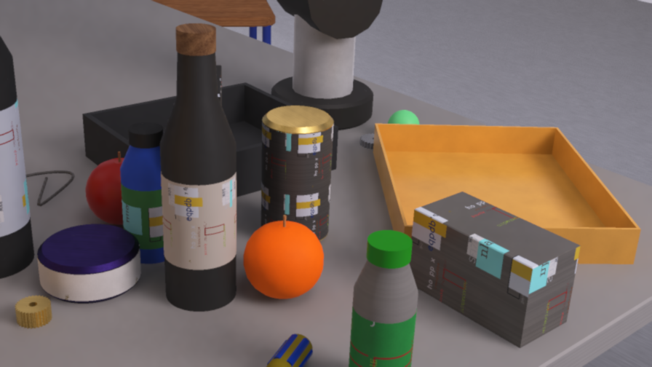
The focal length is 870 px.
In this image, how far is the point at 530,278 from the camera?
668 millimetres

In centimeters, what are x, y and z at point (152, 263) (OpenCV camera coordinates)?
(-15.7, 7.2, 79.2)

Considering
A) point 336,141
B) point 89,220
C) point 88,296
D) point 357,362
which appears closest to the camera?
point 357,362

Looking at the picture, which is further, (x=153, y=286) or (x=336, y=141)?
(x=336, y=141)

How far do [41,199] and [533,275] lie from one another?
1.677ft

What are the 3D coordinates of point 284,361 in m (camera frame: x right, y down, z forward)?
(-0.030, 0.128, 0.631)

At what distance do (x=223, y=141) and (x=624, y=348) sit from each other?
1.554 m

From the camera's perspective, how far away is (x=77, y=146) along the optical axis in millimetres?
1034

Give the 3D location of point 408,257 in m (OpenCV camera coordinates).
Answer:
(0.055, 0.049, 0.579)

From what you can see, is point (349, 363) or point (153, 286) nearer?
point (349, 363)

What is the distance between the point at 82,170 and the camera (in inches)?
38.26

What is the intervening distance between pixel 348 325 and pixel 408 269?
14.7 centimetres

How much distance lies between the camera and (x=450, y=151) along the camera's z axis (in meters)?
1.057

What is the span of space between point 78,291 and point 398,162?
0.436 metres

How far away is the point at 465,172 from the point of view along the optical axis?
1.003 m

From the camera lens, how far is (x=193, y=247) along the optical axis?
69.9 centimetres

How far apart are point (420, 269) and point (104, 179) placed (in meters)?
0.309

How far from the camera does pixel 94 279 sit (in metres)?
0.716

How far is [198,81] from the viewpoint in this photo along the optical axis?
0.657m

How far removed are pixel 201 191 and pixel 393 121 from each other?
440 mm

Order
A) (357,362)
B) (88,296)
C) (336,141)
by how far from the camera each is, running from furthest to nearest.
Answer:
(336,141) > (88,296) > (357,362)

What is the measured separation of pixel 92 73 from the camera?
128.8cm
